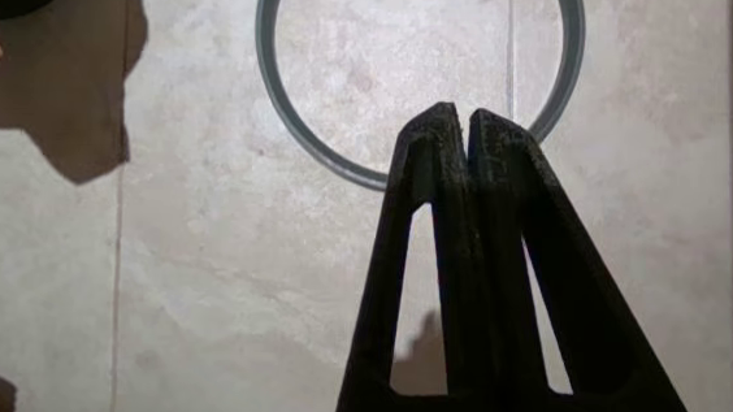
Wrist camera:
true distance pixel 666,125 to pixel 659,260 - 10.5 centimeters
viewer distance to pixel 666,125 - 63.8 centimeters
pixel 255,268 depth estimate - 64.5 centimeters
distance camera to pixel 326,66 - 64.7 centimeters
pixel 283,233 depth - 64.5 centimeters
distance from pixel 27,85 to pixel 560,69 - 41.5 centimeters
